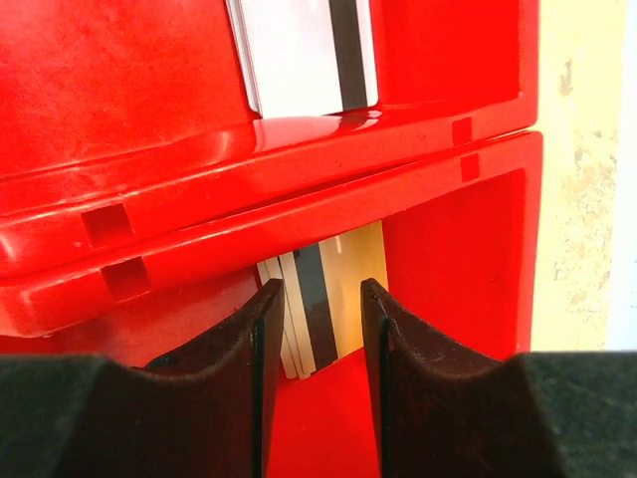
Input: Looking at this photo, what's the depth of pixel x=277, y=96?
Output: 14.7 cm
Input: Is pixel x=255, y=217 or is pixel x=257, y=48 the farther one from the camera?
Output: Pixel x=257, y=48
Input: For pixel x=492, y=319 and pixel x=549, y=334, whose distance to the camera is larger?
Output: Pixel x=549, y=334
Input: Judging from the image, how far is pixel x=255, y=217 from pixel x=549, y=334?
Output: 31.3 cm
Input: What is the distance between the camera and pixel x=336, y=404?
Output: 17.3 cm
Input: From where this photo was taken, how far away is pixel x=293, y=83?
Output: 14.9 cm
